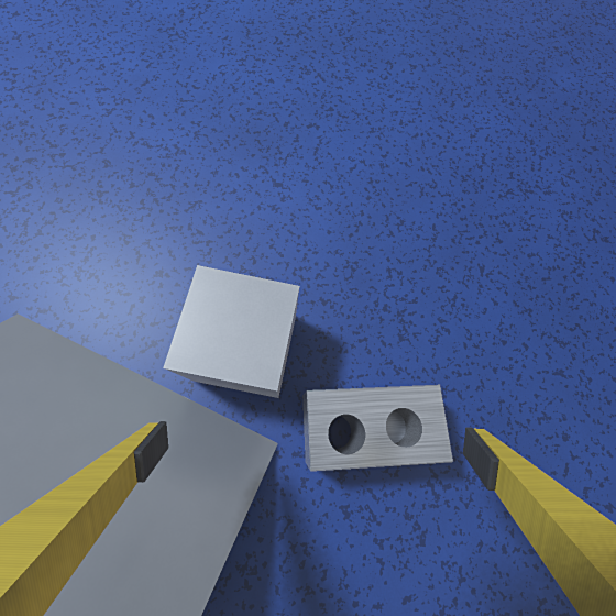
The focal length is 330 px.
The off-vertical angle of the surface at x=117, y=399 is 56°.
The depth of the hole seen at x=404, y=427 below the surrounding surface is 2.0 centimeters.
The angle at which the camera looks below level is 71°.
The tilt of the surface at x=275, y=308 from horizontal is 0°.
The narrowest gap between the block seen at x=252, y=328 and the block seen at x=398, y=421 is 1.2 centimeters.
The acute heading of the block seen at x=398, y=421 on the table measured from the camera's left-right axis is 3°.
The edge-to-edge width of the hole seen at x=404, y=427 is 1.6 centimeters.
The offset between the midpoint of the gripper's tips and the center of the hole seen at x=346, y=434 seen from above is 1.7 centimeters.
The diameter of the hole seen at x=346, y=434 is 1.6 centimeters.
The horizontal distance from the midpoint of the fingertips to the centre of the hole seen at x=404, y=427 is 4.2 centimeters.
